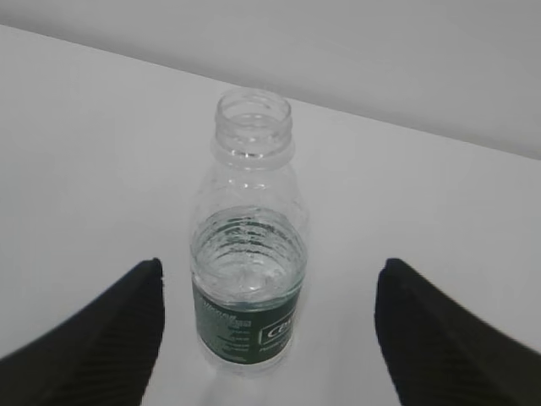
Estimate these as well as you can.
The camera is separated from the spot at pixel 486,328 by 8 centimeters.
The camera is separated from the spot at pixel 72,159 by 38 centimeters.
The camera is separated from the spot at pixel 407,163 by 41 centimeters.
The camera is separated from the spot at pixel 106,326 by 8 centimeters.
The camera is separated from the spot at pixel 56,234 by 32 centimeters.
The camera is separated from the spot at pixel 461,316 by 9 centimeters.
